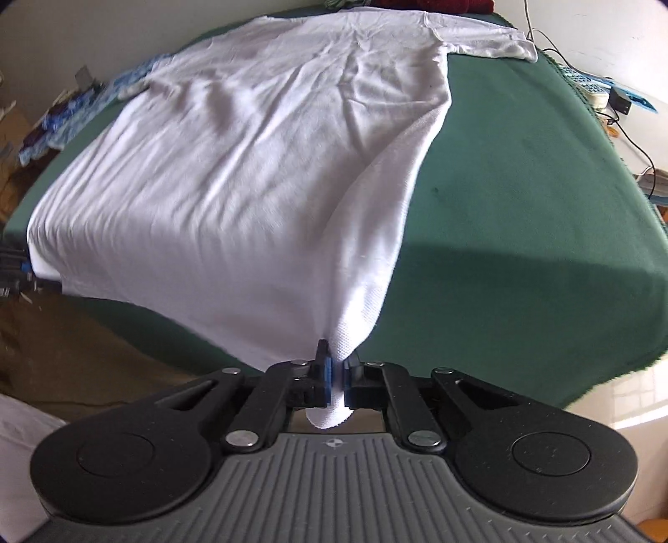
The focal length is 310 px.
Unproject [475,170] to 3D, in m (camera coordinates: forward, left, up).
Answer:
(0.155, -0.078, 0.059)

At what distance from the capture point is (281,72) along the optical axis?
253mm

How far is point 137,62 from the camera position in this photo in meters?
0.70

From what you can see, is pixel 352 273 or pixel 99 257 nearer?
pixel 352 273

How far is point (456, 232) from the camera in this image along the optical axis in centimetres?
13.5

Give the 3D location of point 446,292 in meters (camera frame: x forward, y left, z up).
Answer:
(0.125, -0.046, -0.007)

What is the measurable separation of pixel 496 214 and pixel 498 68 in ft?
0.70

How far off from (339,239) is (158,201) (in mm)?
130

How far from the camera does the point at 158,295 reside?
0.576 ft

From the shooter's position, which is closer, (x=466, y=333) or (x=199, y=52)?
(x=466, y=333)

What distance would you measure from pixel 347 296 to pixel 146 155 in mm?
216

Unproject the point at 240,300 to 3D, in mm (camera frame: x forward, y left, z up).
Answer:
(154, 50, -13)

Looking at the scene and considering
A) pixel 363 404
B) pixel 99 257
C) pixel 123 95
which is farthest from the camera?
pixel 123 95

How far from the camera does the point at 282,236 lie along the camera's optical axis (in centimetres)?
14.5

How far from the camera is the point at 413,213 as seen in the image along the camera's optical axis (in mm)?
144

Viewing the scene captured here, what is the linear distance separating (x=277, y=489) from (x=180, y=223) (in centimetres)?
15.4

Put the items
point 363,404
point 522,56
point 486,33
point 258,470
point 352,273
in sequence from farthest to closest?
point 486,33 > point 522,56 > point 352,273 > point 363,404 > point 258,470

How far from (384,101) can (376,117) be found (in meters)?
0.02

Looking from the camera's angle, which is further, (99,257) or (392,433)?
(99,257)

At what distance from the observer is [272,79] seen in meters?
0.24

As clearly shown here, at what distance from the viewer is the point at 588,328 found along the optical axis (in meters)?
0.12

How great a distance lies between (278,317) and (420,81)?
201mm

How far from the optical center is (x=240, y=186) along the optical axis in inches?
6.53
